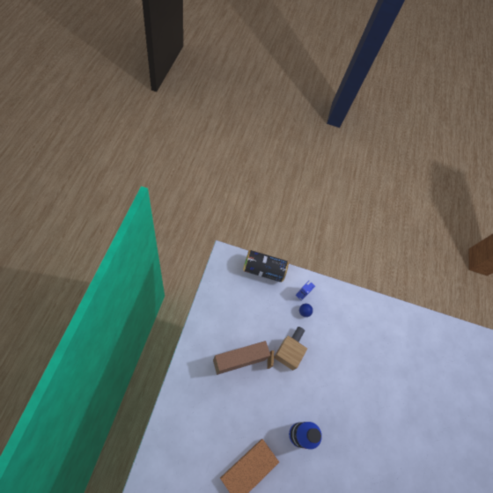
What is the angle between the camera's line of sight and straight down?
Approximately 27 deg
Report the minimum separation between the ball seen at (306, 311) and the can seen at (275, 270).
Approximately 85 millimetres
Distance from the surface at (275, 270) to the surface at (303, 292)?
Approximately 99 millimetres
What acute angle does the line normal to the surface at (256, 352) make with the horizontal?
Approximately 90 deg
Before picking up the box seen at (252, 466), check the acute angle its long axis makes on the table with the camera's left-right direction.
Approximately 39 deg
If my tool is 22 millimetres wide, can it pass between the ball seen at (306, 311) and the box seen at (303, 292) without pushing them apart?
No
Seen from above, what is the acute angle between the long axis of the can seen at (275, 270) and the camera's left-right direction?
Approximately 14 deg
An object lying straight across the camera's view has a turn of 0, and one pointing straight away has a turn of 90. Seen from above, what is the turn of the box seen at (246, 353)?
Approximately 17 deg
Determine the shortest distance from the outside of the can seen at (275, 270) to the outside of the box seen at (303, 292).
Approximately 52 millimetres
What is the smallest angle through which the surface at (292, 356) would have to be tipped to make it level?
Approximately 0 deg
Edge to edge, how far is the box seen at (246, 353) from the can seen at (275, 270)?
Approximately 188 millimetres
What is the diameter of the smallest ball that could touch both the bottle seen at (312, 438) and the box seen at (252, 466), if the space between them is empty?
Approximately 54 millimetres
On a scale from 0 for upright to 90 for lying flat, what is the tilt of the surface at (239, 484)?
Approximately 90 deg
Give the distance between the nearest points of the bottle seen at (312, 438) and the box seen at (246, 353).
Approximately 170 millimetres
